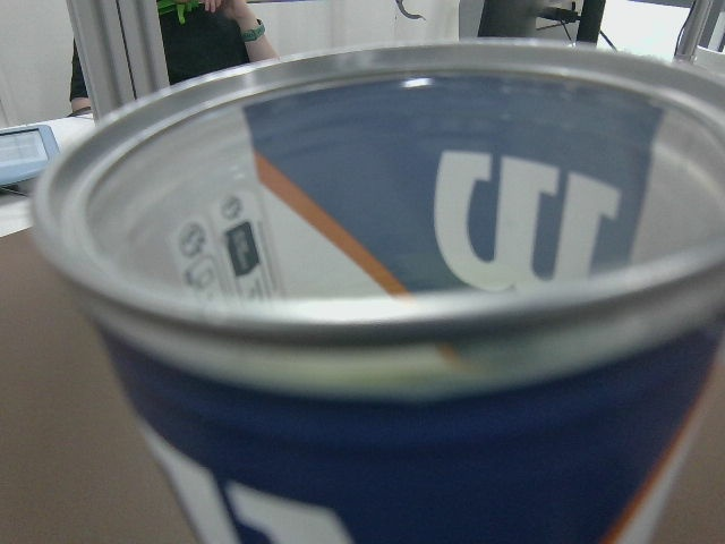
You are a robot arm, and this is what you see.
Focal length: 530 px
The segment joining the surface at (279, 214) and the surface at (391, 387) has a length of 9 cm.
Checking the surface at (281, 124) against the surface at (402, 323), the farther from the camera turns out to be the surface at (281, 124).
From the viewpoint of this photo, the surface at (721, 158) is 13 cm away.
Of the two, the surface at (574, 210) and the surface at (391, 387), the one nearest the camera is the surface at (391, 387).
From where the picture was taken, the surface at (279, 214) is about 16 cm away.
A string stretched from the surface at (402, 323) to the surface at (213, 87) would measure 10 cm.
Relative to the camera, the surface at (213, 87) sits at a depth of 15 cm.
